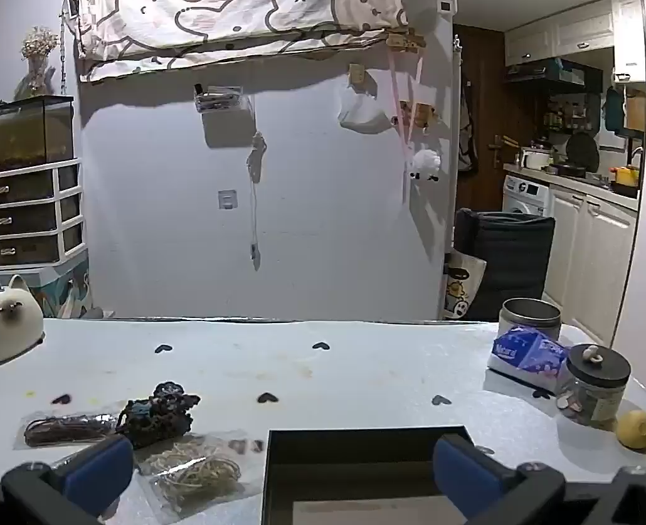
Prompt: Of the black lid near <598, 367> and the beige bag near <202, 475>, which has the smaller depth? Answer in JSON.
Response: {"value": "beige bag"}

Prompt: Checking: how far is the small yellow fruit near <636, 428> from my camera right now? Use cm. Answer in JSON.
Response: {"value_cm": 47.3}

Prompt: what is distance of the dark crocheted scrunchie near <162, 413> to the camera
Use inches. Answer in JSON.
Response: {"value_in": 18.4}

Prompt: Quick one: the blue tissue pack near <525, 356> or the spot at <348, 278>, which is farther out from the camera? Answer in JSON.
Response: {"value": "spot at <348, 278>"}

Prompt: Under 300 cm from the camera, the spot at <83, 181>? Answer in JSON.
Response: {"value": true}

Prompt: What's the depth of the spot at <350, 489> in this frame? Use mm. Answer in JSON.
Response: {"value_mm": 426}

